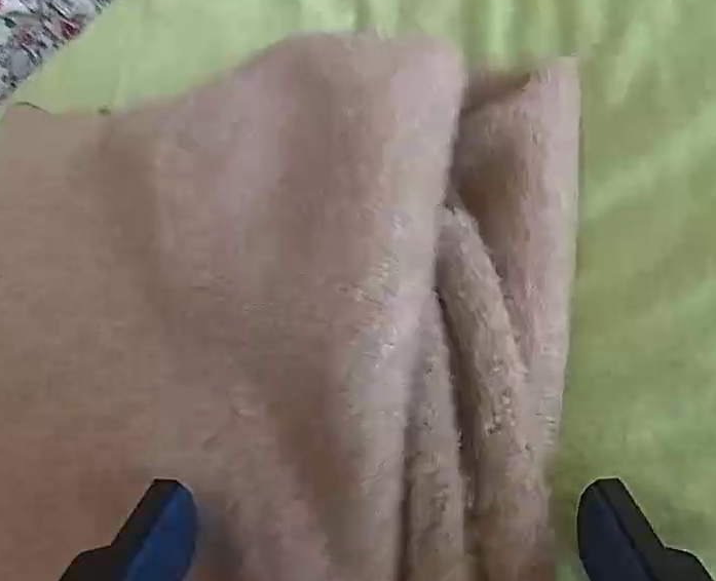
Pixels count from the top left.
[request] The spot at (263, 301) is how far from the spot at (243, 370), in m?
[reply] approx 0.016 m
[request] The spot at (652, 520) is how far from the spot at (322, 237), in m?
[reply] approx 0.092 m
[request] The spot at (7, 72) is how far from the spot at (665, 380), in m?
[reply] approx 0.518 m
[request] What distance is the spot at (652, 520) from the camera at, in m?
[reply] 0.109 m from the camera.
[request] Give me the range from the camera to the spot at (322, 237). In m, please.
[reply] Around 0.138 m.
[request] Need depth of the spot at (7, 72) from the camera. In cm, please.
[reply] I'd estimate 44.3 cm.
